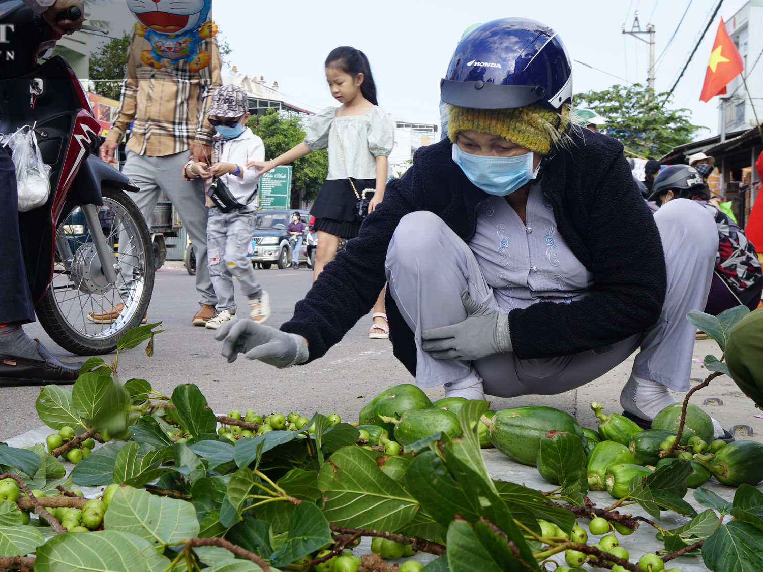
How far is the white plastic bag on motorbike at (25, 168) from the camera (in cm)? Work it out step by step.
Opposite edges: (20, 128), (38, 207)
Real size ≈ 35.3 cm
Size in pixels = √((38 - 20)² + (207 - 128)²) = 81 px
Focal length ≈ 750 px
Depth = focal length · real size / size in pixels = 750 · 35.3 / 81 = 326.9 cm
